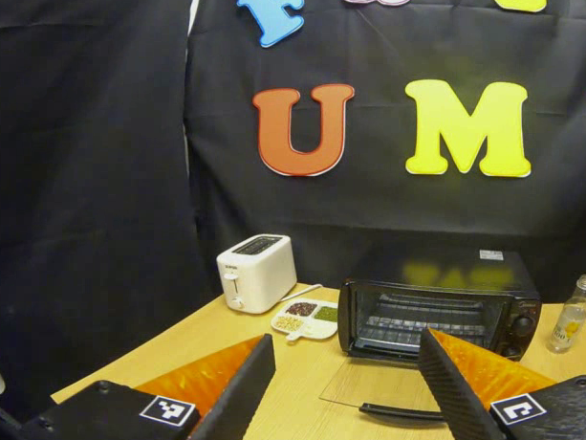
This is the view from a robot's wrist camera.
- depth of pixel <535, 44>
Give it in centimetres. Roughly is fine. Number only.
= 49
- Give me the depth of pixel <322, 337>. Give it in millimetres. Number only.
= 573
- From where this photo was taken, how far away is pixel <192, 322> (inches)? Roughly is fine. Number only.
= 26
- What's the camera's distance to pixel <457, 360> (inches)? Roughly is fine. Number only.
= 4
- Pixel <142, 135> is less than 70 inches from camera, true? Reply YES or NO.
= YES
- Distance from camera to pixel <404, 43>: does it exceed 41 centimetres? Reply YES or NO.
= YES
